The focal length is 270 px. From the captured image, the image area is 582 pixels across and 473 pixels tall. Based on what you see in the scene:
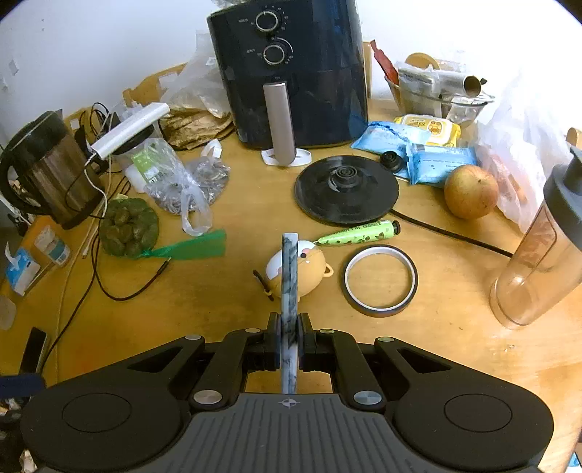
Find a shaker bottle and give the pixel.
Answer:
(538, 255)

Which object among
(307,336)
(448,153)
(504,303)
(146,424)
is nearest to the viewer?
(146,424)

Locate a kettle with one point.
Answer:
(47,167)

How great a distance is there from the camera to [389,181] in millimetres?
316

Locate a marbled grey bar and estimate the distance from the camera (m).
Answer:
(290, 277), 0.118 m

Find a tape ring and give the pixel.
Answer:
[380, 280]

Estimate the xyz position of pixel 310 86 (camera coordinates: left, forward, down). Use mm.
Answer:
(-19, 317, -228)

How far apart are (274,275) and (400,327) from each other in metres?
0.124

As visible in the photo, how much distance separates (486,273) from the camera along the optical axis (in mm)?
230

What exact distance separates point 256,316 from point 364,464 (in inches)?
9.23

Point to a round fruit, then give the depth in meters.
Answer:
[471,191], 0.243 meters

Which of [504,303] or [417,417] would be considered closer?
[417,417]

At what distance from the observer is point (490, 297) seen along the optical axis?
213 millimetres

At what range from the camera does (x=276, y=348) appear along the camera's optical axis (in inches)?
3.69

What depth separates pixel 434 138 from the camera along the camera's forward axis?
0.324 metres

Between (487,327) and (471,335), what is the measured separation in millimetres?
20

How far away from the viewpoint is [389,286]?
0.251m

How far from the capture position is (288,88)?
0.322 meters

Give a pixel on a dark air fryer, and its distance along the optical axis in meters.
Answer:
[291, 73], 0.305 meters

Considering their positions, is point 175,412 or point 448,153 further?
point 448,153

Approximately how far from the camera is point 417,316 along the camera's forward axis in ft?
0.740

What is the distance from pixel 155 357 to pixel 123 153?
0.428 m

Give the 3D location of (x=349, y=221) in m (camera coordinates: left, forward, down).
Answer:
(-0.058, 0.295, -0.036)
